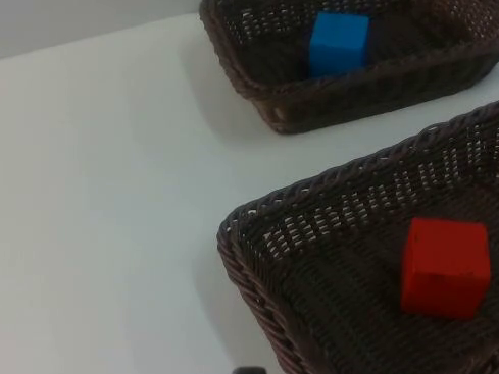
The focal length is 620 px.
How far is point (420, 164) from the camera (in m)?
0.503
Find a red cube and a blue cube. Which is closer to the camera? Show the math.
Red cube: pixel (445, 268), depth ≈ 41.4 cm
Blue cube: pixel (338, 43), depth ≈ 57.8 cm
Compare the depths: 41.4 < 57.8
Closer to the camera: red cube
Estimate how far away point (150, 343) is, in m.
0.461
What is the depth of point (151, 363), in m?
0.450
